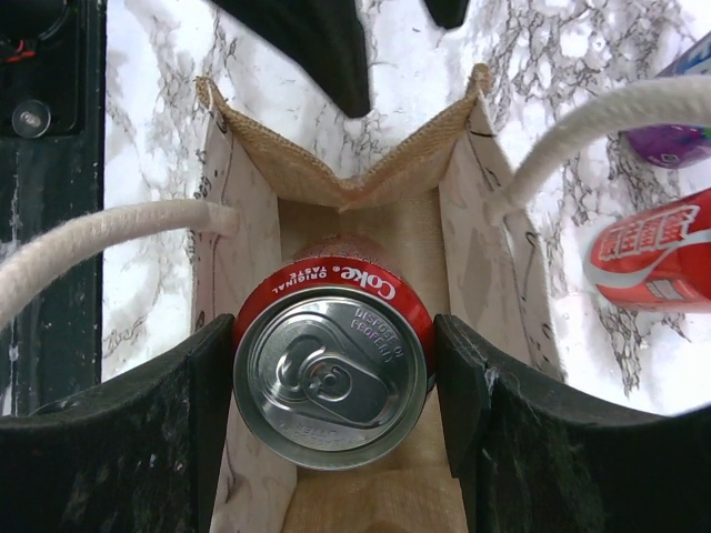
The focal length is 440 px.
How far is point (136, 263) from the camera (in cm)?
32.4
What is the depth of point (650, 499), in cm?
4.7
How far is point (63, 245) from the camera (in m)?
0.093
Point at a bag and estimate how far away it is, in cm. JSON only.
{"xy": [416, 205], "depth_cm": 31.5}
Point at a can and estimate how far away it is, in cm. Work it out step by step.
Pixel: (334, 333)
Endpoints: (247, 427), (417, 296)
Apparent size = sqrt((417 - 247)**2 + (427 - 296)**2) = 215 px
True size ~ 6.0 cm
Distance from the camera = focal length * true size / apparent size = 440 * 6.0 / 215 = 12.3 cm
